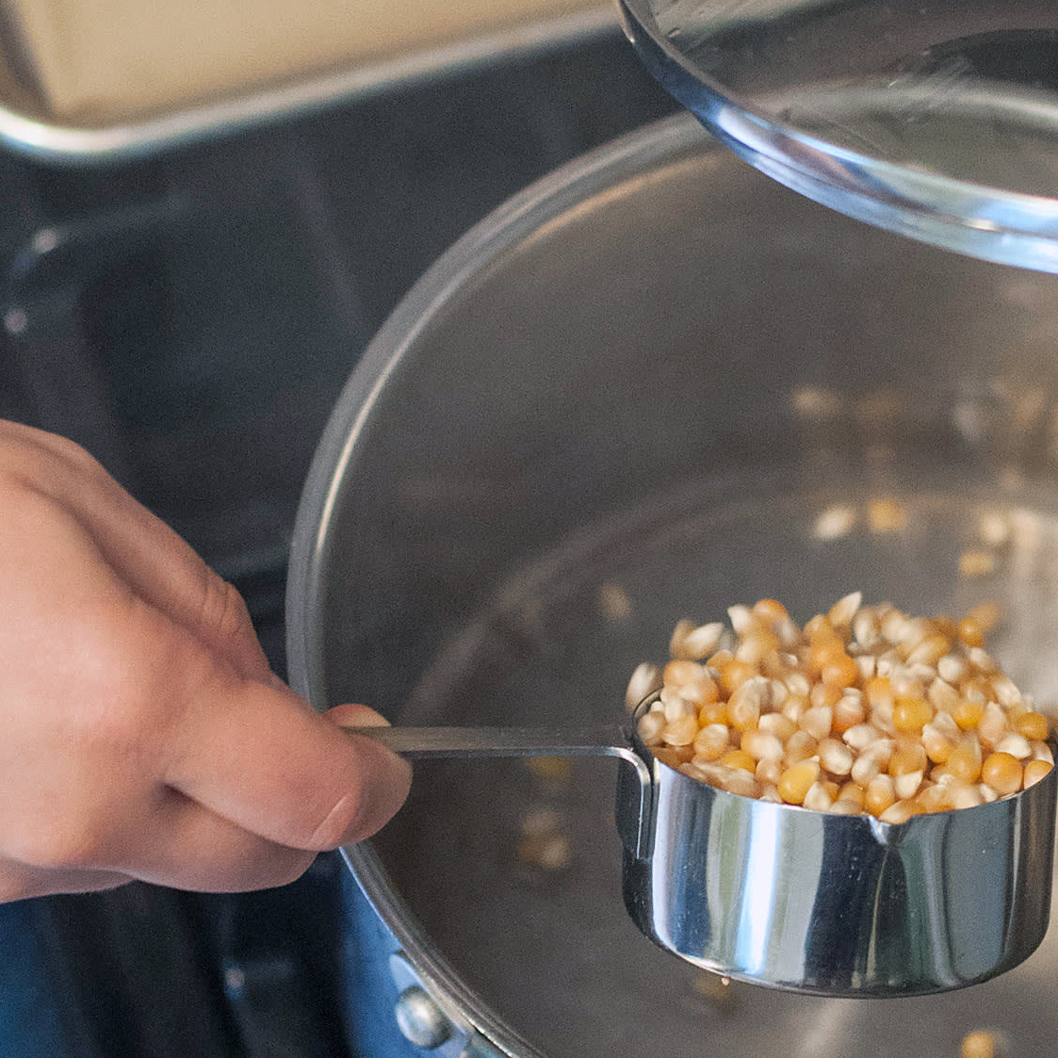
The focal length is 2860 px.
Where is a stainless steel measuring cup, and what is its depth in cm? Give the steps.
Location: (808, 875)
Opposite edges: (363, 734), (1049, 924)
Apparent size = √((1049 − 363)² + (924 − 734)²) = 712 px
Physical size ≈ 11.1 cm
Distance from the camera = focal length × physical size / apparent size = 2860 × 11.1 / 712 = 44.6 cm
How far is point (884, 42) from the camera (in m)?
0.40
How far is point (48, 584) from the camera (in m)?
0.36
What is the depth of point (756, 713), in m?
0.47
